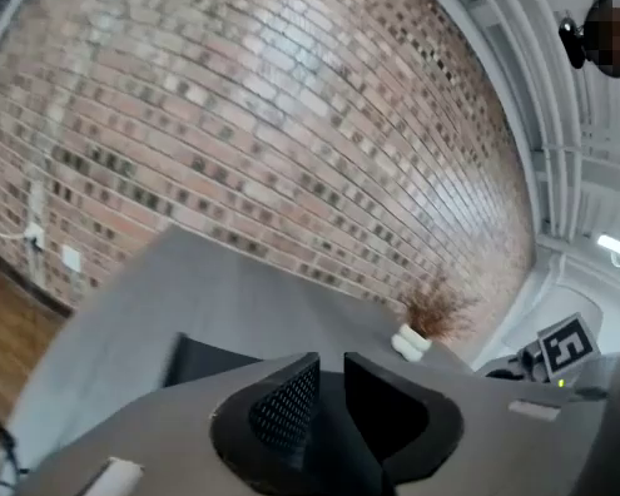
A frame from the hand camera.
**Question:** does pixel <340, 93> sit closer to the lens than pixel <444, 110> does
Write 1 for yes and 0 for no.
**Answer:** 1

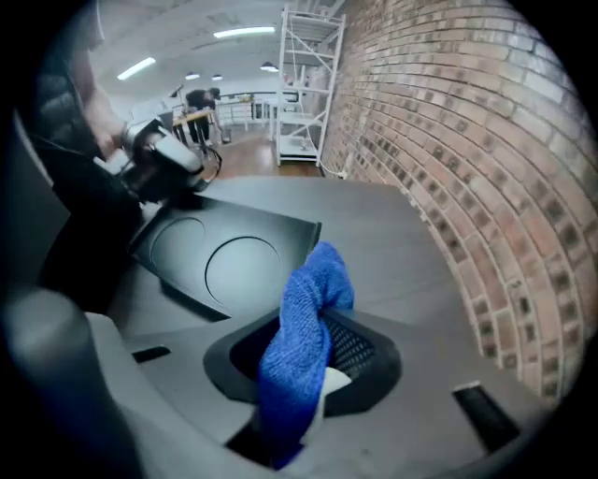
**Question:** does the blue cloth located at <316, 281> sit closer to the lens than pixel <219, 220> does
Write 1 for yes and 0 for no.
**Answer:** 1

